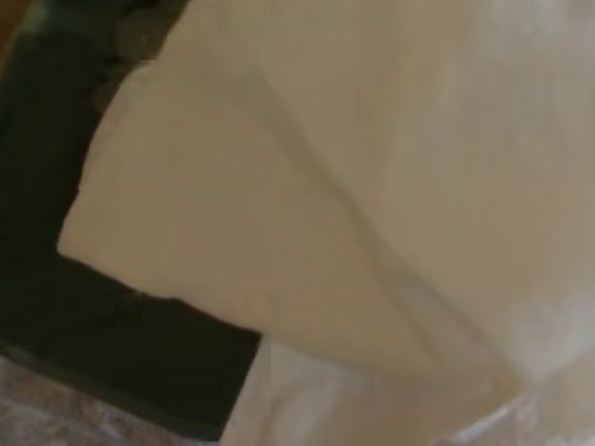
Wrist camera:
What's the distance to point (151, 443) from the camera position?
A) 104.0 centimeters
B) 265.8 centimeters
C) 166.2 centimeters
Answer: A)
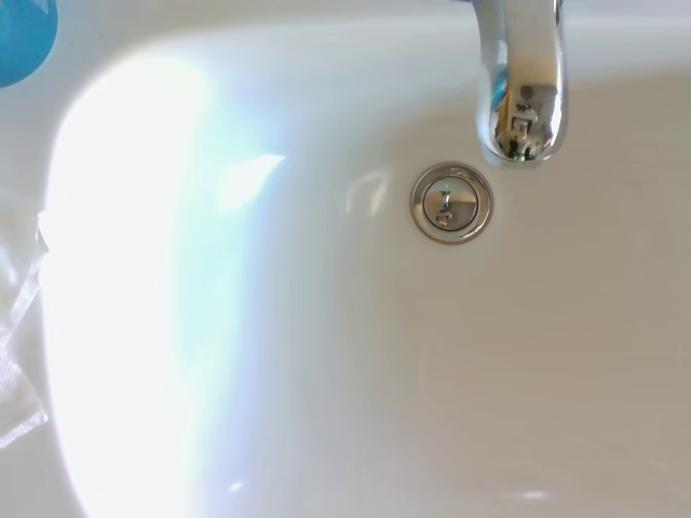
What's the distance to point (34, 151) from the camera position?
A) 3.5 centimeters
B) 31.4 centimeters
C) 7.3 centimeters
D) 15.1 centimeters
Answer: B)
